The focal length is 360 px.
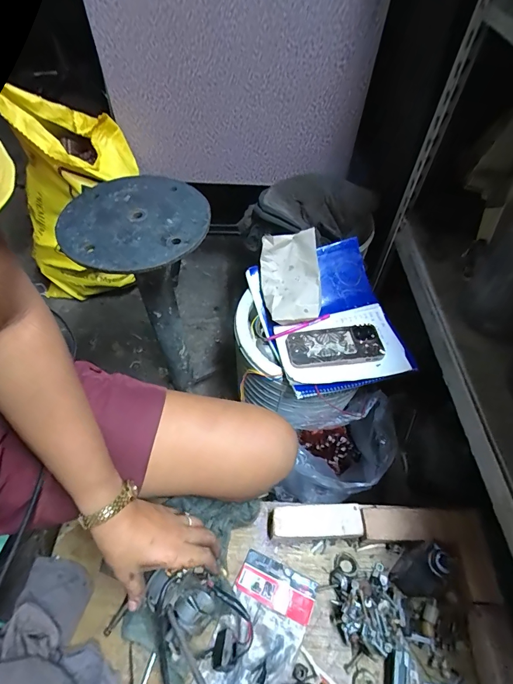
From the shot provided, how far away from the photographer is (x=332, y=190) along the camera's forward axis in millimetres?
894

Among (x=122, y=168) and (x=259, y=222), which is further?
(x=122, y=168)

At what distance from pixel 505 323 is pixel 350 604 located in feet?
1.51

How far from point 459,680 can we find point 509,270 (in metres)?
0.55

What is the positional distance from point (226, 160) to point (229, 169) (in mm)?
23

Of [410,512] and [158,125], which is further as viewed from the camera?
[158,125]

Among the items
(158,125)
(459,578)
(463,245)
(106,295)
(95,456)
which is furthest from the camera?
(106,295)

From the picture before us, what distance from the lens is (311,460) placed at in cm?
62.5

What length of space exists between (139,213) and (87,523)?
406mm

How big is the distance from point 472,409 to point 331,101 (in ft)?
2.24

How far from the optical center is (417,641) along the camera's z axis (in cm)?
44.8

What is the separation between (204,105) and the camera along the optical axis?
0.81 metres

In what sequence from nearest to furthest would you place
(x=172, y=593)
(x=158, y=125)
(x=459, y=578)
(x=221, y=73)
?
(x=172, y=593) → (x=459, y=578) → (x=221, y=73) → (x=158, y=125)

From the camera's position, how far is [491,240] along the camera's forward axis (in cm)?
64.3

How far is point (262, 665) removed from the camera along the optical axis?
43.1 centimetres

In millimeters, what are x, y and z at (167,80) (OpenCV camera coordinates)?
(-187, -553, 765)

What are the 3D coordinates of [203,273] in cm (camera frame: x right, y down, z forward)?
(-19.2, -24.6, 129.7)

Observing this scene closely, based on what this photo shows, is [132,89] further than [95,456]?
Yes

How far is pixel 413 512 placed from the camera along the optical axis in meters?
0.50

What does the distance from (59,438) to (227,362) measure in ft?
2.42

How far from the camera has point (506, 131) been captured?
0.61 m

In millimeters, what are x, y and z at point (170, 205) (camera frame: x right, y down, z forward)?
(-129, -204, 540)

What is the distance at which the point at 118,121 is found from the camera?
849mm
